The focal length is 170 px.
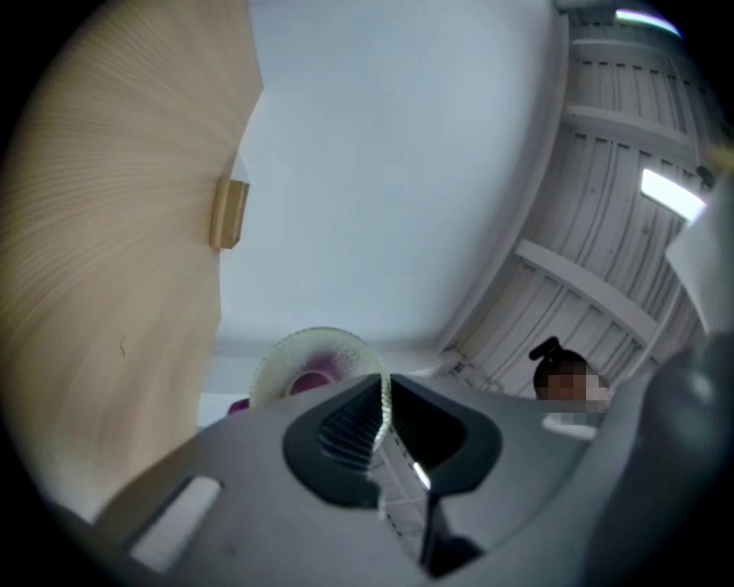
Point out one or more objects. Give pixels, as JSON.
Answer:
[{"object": "pale mug", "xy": [302, 353]}]

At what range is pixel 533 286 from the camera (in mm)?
1260

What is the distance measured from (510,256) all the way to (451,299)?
0.66 m

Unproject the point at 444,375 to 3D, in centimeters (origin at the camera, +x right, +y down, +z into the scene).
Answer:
(82.5, 97.3, 180.1)

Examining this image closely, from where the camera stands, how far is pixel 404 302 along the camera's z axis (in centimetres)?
116.4

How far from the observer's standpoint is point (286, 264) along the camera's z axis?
0.72 metres

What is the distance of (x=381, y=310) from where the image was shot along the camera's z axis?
1120mm

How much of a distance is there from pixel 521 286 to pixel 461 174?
4.064ft

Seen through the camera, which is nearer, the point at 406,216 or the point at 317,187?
the point at 317,187

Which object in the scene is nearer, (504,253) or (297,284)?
(297,284)

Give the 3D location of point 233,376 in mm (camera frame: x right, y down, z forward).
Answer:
(-772, 471, 741)

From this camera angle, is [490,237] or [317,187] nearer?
[317,187]

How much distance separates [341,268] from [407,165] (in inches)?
23.12

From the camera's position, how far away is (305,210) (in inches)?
24.98

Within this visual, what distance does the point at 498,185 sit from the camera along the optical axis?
91.9 cm

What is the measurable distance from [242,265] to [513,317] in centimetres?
209.3

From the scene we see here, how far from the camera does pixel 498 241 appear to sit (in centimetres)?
123.3

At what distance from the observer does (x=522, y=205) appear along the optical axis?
3.462ft
